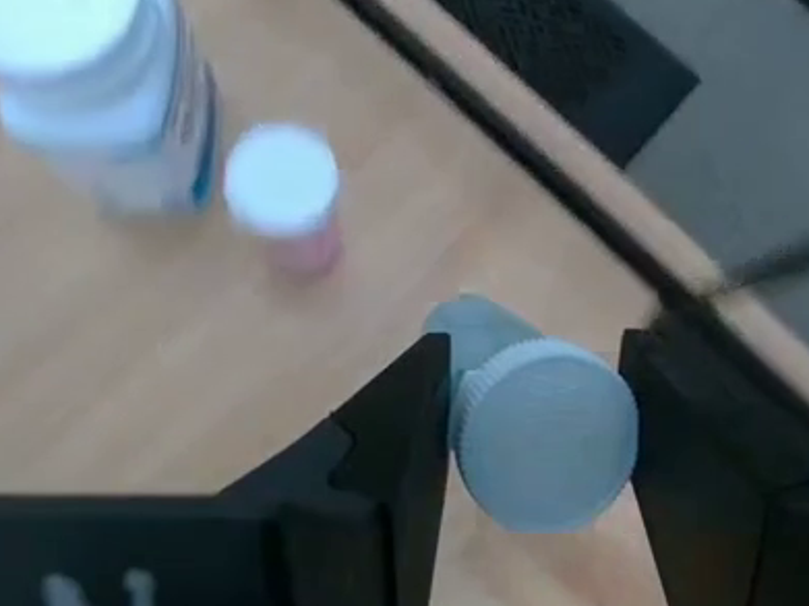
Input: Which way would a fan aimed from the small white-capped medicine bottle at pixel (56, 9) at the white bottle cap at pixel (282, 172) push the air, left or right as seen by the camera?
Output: right
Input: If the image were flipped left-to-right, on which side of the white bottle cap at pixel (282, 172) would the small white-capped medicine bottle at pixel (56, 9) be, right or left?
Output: right
